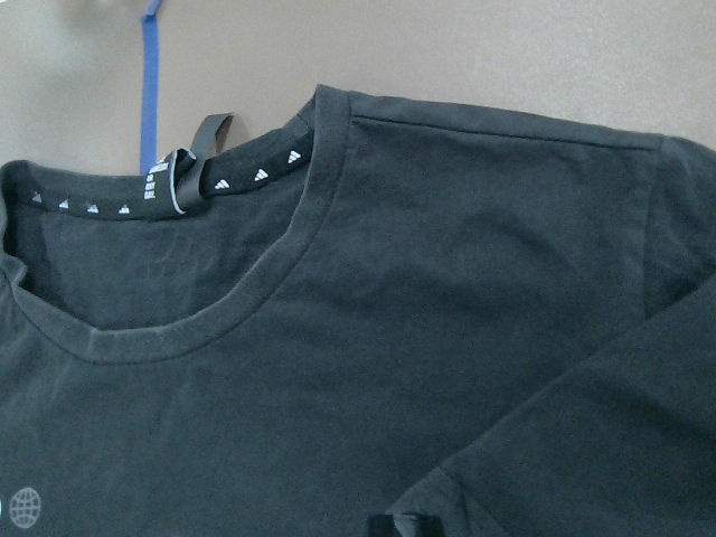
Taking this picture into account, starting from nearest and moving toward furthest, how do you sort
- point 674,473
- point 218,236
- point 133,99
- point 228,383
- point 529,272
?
point 674,473
point 529,272
point 228,383
point 218,236
point 133,99

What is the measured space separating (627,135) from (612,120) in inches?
0.46

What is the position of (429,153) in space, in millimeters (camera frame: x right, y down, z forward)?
(31, -50, 227)

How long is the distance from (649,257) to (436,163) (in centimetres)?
9.1

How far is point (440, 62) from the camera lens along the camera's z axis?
0.799ft

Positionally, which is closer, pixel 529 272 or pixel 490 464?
pixel 490 464

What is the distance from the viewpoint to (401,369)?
20.7 cm

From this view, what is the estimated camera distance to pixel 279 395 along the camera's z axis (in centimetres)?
21.8

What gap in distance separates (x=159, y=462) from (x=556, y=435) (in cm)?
16.4

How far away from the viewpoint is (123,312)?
0.819 ft

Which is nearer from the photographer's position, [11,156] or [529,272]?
[529,272]

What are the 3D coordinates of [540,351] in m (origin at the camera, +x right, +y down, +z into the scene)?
(0.068, 0.032, 0.194)

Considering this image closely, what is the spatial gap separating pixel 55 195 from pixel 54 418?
0.390 feet

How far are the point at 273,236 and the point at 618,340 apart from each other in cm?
14.9

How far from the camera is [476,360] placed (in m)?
0.200

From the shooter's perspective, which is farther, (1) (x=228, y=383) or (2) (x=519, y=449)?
(1) (x=228, y=383)

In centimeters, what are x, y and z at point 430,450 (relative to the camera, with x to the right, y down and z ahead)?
(2.7, 6.9, 19.6)

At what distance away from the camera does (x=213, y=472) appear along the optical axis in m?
0.217

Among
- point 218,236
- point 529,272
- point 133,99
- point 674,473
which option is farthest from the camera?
point 133,99

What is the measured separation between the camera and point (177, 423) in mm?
227

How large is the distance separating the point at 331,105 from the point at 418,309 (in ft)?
0.338

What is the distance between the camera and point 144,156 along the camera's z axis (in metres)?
0.277

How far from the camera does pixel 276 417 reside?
0.708ft
